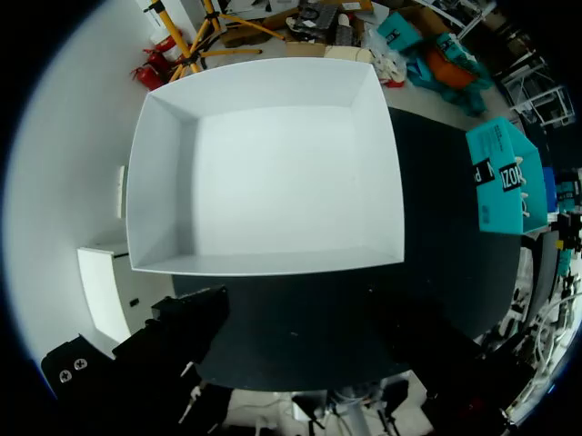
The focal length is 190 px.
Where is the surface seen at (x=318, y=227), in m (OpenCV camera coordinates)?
(0.040, 0.008, 0.344)

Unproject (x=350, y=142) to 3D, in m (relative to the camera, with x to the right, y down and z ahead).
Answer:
(0.105, -0.157, 0.340)

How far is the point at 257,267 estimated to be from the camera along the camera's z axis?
244 millimetres

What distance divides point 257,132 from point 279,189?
0.406ft

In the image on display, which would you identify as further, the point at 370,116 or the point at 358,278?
the point at 358,278

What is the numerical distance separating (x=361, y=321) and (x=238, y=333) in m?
0.259

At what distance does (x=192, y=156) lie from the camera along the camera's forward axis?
0.337 m

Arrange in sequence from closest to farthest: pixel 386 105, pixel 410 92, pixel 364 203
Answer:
pixel 386 105 < pixel 364 203 < pixel 410 92

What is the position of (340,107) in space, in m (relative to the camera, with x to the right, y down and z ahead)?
(0.091, -0.238, 0.338)

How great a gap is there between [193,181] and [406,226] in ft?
1.439

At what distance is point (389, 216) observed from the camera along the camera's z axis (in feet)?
0.775

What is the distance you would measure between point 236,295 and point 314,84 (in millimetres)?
413

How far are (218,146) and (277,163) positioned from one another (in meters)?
0.127

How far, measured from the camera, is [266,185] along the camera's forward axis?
34.1cm

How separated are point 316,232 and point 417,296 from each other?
11.08 inches

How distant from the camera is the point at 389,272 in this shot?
0.347 meters

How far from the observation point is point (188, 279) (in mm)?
342

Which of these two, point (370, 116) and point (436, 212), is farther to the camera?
point (436, 212)

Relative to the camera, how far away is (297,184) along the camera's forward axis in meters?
0.341

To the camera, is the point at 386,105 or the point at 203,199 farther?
the point at 203,199

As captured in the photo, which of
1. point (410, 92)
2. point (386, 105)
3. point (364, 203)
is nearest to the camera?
point (386, 105)

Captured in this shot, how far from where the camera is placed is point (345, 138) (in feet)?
1.116

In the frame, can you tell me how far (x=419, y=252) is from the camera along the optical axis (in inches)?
13.71
